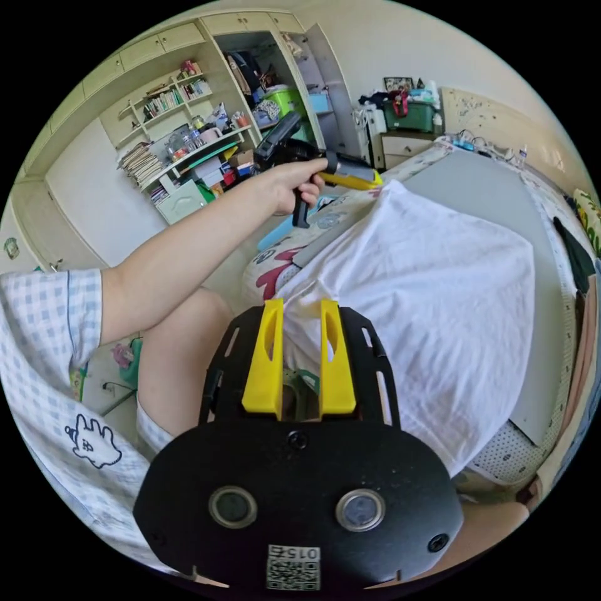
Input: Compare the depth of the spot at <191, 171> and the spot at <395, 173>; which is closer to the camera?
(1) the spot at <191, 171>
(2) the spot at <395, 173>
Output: 2
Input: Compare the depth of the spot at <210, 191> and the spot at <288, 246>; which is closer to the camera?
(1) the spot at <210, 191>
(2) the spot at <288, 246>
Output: 2
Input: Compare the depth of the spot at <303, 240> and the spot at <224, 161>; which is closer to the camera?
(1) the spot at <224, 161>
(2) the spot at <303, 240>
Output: 2
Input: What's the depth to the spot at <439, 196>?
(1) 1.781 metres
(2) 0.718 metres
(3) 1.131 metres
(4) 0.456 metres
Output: 4
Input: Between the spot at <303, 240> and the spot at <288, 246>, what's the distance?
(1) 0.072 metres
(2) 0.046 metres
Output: 2
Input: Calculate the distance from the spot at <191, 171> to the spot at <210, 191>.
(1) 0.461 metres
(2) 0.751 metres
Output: 1
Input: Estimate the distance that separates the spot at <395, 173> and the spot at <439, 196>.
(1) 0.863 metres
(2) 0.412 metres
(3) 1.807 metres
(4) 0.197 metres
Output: 2
